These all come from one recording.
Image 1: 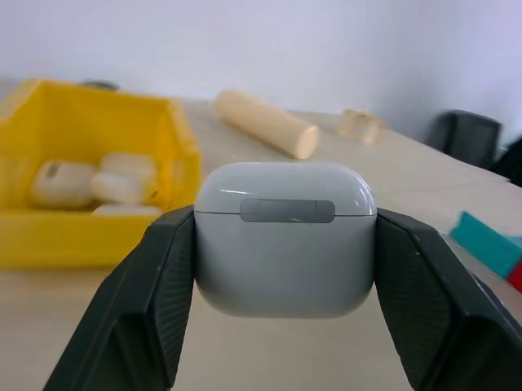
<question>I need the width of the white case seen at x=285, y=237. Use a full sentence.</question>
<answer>A gripper closing on the white case seen at x=285, y=237 needs an opening of about 4.8 cm.</answer>
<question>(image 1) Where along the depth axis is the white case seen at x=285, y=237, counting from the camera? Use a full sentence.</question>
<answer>The distance from the camera to the white case seen at x=285, y=237 is 8.5 cm.</answer>
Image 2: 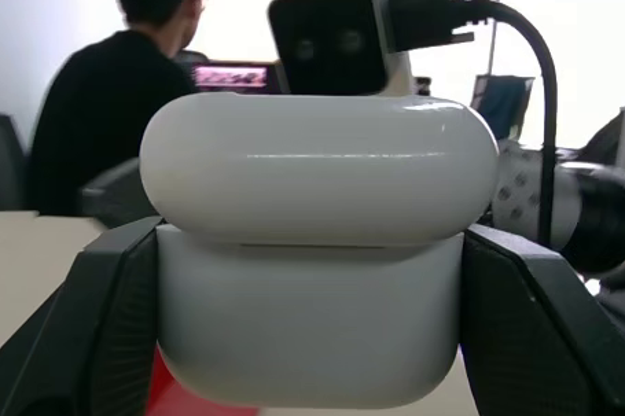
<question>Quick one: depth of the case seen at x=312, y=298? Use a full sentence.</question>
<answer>The case seen at x=312, y=298 sits 8.6 cm from the camera.</answer>
